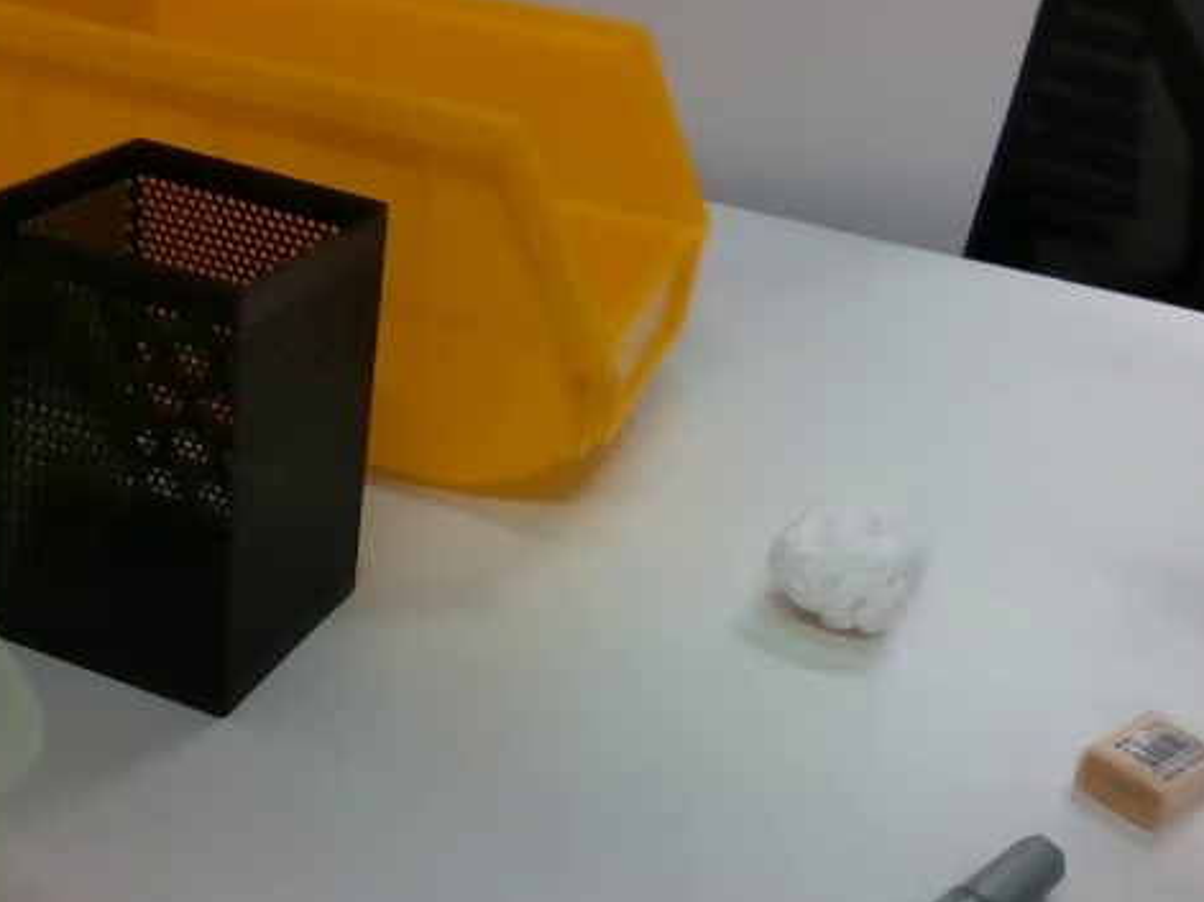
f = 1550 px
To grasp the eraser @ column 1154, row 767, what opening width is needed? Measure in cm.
2.7 cm
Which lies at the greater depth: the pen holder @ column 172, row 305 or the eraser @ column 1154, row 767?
the eraser
